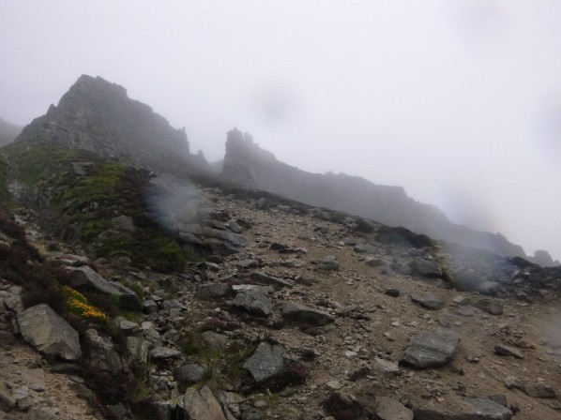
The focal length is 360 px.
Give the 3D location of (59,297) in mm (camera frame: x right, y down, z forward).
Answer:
(-6528, 2596, 10538)

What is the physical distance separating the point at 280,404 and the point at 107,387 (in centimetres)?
509

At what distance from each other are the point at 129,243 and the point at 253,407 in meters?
13.5

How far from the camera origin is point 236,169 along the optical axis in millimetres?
77753

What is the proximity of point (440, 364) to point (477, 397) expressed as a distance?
171 cm

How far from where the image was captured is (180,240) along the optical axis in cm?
2300

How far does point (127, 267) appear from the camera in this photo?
18.4 m

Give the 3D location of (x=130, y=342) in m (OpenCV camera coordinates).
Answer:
(-4.93, 4.38, 11.75)

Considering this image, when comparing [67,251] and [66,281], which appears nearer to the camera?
[66,281]

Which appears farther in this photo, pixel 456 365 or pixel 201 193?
pixel 201 193

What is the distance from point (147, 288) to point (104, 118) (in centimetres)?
6218

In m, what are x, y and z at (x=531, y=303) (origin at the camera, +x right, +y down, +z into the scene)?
(14.51, 5.41, 20.62)

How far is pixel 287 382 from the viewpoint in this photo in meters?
12.1

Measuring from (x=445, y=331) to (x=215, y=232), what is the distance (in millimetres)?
15731

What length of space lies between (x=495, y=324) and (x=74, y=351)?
18.2m

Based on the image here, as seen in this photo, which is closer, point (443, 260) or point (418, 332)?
point (418, 332)

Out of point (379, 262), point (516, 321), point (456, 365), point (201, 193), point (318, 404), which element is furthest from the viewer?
point (201, 193)

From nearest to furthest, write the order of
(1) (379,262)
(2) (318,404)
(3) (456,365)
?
1. (2) (318,404)
2. (3) (456,365)
3. (1) (379,262)

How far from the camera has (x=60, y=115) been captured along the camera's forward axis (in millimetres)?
58288

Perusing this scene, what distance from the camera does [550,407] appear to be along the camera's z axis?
1222 cm

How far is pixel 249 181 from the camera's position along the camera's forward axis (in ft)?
246

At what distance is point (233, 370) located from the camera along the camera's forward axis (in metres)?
12.3

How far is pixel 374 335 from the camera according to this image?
15.6 meters
